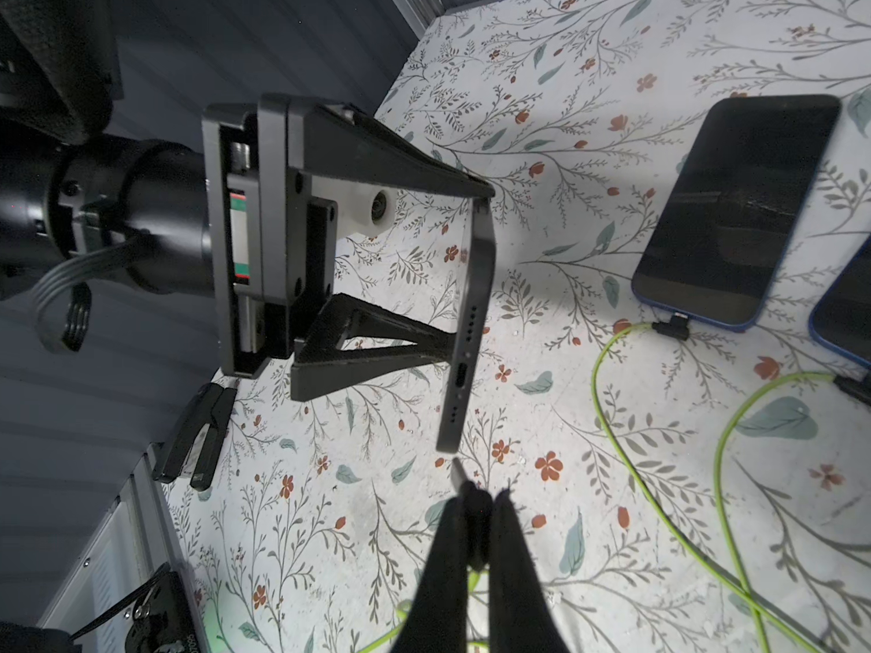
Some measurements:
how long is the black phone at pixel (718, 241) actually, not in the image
approximately 147 millimetres

